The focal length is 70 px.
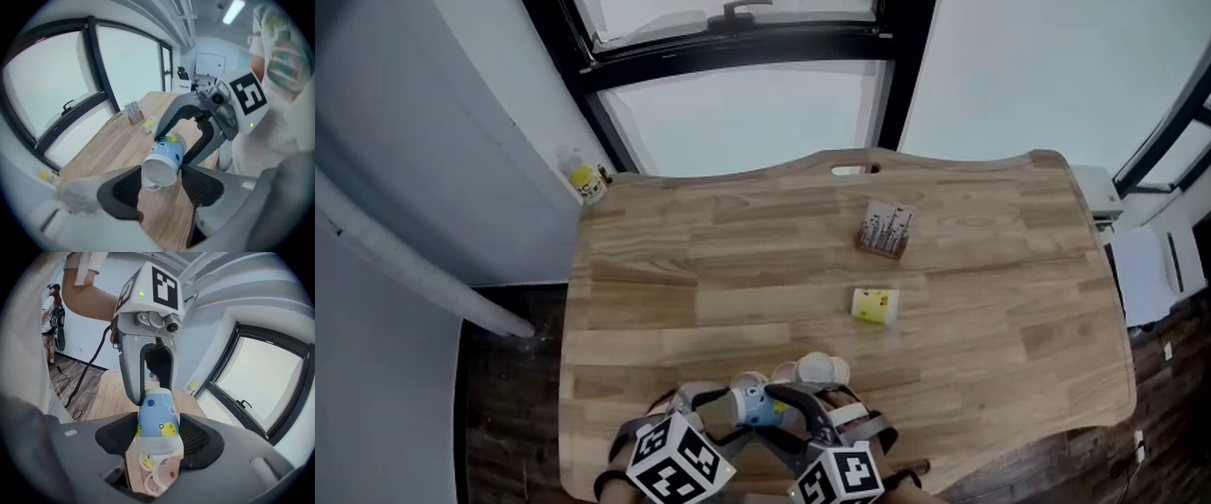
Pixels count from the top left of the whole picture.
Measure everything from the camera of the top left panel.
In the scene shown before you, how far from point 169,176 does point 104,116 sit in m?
0.966

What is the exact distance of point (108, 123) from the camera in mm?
524

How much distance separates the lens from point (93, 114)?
636 millimetres

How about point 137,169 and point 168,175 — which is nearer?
point 137,169

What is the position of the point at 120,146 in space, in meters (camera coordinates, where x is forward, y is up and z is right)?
(0.365, -0.099, -0.210)

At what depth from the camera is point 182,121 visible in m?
0.475

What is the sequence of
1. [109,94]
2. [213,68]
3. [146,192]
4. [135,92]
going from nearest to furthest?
[146,192] → [109,94] → [135,92] → [213,68]

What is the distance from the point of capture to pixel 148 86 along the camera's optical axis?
4.688 feet

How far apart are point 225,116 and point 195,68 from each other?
3.476 meters

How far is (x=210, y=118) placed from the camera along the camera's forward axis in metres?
0.121

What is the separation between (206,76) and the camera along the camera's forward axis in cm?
229.1

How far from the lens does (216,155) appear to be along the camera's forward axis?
282 millimetres

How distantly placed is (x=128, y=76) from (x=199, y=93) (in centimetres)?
115.7

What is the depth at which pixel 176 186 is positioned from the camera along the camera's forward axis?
223mm

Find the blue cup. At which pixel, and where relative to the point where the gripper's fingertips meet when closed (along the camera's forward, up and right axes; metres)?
(164, 157), offset (-0.004, 0.010, 0.000)

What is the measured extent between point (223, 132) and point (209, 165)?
22.7 centimetres

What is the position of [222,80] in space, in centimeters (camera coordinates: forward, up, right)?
(9.6, 8.5, 11.2)

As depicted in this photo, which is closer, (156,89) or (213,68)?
(156,89)
